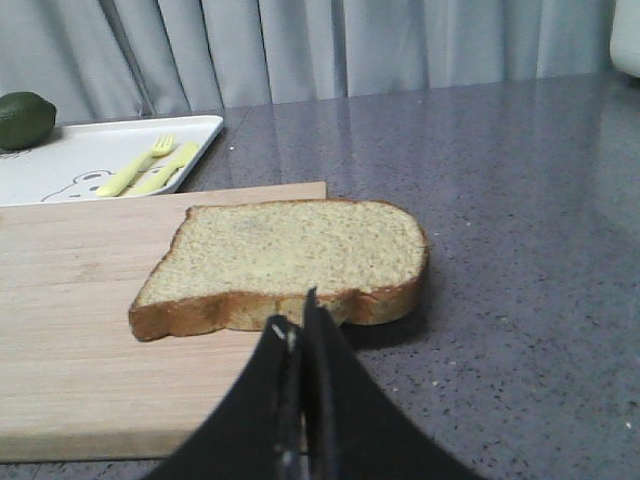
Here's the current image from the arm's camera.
Query: is the cutting board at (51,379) left of the jaws
Write 1 for yes and 0 for no.
Result: 1
Query: Is the cutting board still farther away than 8 inches along the line the tool tip is pointing? Write 1 for yes and 0 for no.
Result: 0
Query: How much space is there between your fingertips and the bread? Report lengths in inches.
Result: 6.1
